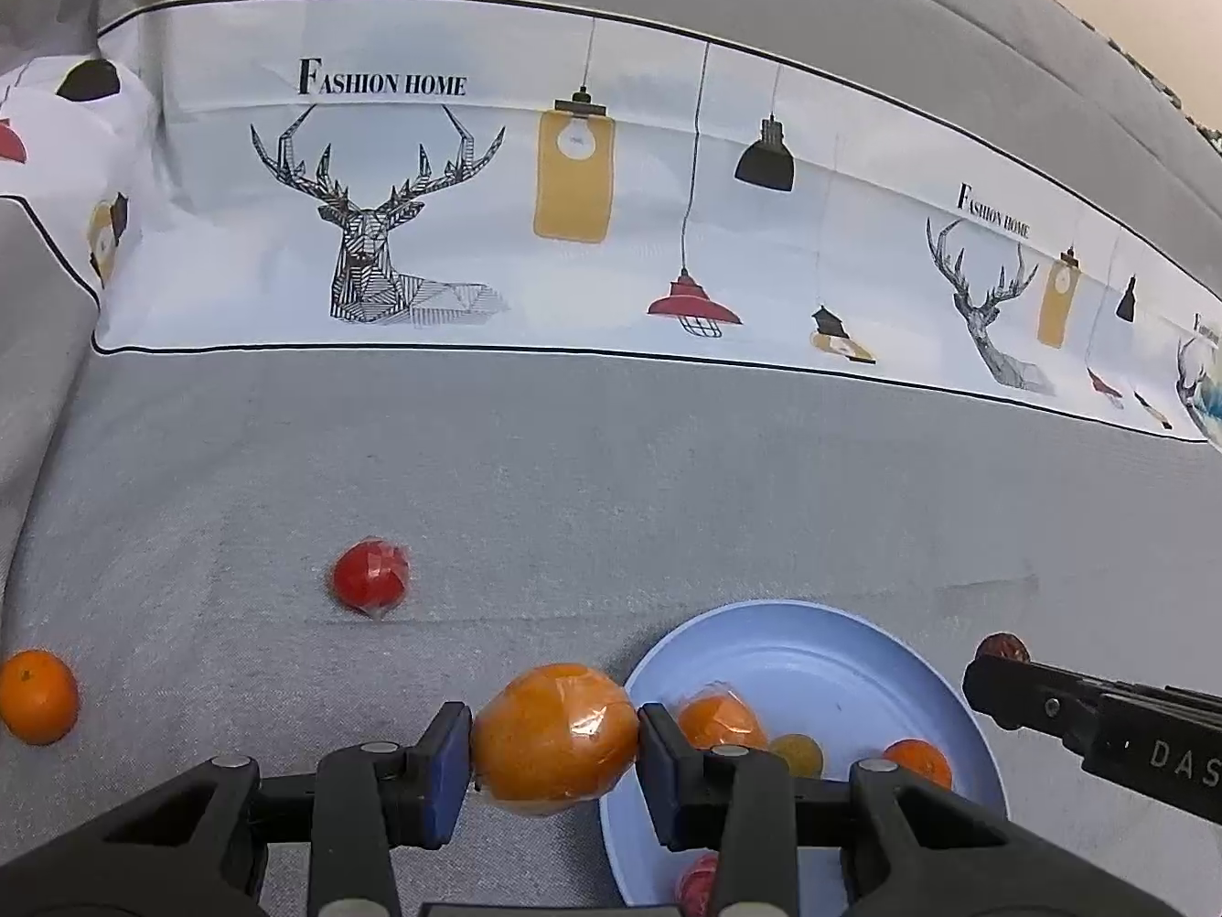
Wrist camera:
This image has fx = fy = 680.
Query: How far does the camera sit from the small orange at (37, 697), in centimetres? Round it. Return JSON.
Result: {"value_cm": 21}
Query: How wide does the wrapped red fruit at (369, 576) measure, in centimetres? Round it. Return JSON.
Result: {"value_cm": 3}
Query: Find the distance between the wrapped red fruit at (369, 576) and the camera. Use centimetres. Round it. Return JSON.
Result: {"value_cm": 28}
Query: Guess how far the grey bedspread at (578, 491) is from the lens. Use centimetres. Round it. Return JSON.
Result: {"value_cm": 37}
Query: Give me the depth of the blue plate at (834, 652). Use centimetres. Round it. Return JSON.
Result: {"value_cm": 32}
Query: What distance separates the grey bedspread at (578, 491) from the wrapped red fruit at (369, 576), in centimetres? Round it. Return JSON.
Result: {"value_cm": 13}
